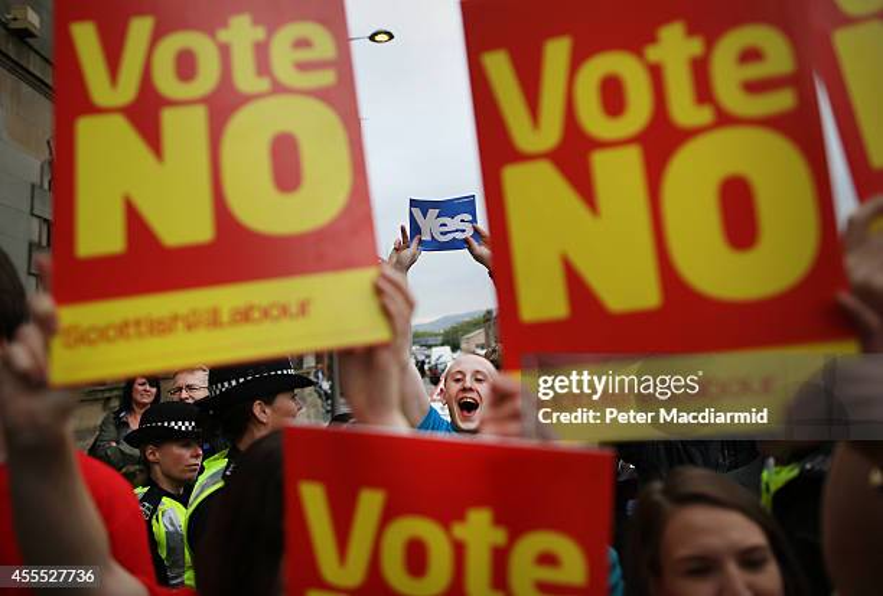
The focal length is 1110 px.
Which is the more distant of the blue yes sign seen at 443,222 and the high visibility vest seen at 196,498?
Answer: The blue yes sign, it's more distant.
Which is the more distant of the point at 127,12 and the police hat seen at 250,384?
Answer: The police hat seen at 250,384, it's more distant.
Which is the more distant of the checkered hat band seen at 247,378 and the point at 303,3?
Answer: The checkered hat band seen at 247,378, it's more distant.
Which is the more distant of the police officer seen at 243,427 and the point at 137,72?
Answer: The police officer seen at 243,427, it's more distant.
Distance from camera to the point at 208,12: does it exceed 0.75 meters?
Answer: yes
